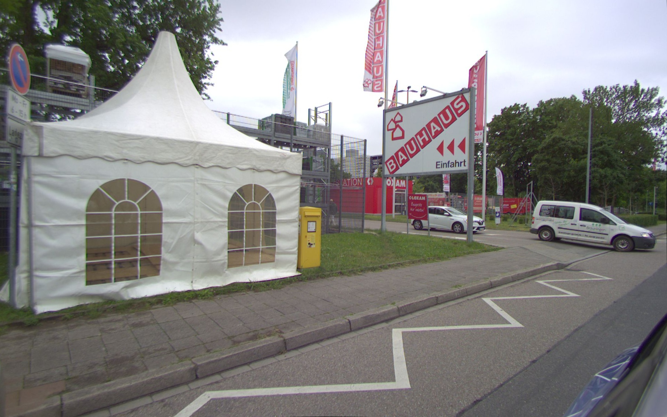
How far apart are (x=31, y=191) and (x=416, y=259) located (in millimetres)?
7800

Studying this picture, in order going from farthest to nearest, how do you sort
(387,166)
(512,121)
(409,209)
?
1. (512,121)
2. (387,166)
3. (409,209)

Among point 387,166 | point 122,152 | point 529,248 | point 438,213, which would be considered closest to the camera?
point 122,152

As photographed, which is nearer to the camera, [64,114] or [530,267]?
[530,267]

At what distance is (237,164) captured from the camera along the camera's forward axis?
602 centimetres

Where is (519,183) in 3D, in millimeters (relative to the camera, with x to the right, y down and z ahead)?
(38155, -4097, 68961)

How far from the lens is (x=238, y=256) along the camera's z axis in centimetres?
753

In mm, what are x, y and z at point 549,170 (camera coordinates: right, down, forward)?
(31960, -4688, 50017)

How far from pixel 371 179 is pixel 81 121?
29.9 meters

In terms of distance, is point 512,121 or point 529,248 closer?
point 529,248

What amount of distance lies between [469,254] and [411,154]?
5.29 meters

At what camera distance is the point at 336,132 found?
14.1m

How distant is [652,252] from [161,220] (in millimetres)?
16327

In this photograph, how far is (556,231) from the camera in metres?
15.4

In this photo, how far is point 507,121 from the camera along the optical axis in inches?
2746

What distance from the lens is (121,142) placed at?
16.2 ft

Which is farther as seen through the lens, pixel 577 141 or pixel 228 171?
pixel 577 141

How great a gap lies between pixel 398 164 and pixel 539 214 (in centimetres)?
706

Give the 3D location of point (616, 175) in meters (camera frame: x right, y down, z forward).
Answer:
(35.76, -3.50, 42.86)

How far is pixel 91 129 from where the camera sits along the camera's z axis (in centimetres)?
470

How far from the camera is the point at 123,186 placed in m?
4.98

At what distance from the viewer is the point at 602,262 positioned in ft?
33.8

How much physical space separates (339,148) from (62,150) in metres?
10.6
